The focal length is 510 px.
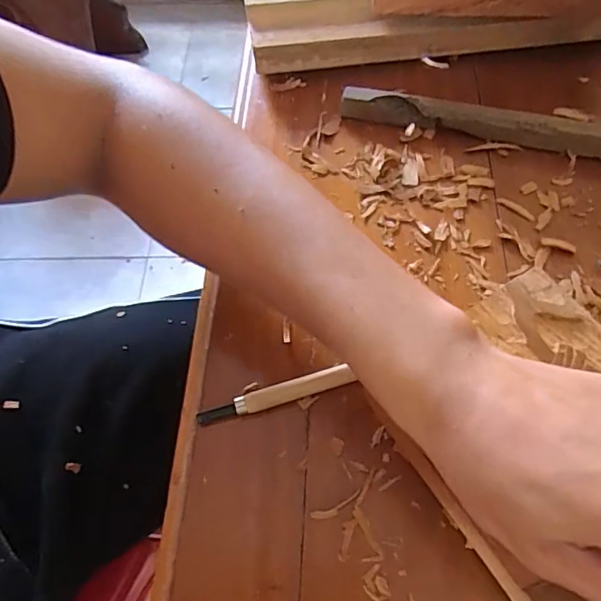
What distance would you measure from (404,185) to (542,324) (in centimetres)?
15.7

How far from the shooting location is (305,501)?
0.925 feet

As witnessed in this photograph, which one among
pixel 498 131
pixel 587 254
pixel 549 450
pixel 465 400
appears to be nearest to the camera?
pixel 549 450

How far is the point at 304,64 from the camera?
0.443m

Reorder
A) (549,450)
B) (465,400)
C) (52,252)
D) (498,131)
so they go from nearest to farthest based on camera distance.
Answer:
1. (549,450)
2. (465,400)
3. (498,131)
4. (52,252)

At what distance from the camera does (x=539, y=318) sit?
0.926 feet

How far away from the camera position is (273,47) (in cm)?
43.2

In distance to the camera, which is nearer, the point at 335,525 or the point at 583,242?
the point at 335,525

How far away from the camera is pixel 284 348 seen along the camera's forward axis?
1.088 feet

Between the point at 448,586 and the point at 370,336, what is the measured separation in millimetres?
144

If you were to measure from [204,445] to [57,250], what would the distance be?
1.161 meters

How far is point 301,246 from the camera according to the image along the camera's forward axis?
9.47 inches

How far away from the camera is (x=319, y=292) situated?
0.753 ft

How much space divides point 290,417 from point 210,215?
126 mm

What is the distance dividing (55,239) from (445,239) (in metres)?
1.185

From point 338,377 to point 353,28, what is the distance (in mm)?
300

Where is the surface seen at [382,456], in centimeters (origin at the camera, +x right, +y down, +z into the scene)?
(4.9, 9.0, 28.9)

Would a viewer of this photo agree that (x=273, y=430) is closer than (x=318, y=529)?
No

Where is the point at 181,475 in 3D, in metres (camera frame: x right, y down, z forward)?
(-0.066, 0.101, 0.301)

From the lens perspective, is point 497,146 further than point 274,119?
No

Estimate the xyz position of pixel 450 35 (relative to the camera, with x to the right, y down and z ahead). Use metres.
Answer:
(0.128, -0.221, 0.423)

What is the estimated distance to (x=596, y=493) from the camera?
0.162 metres

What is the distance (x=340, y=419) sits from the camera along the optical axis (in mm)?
303
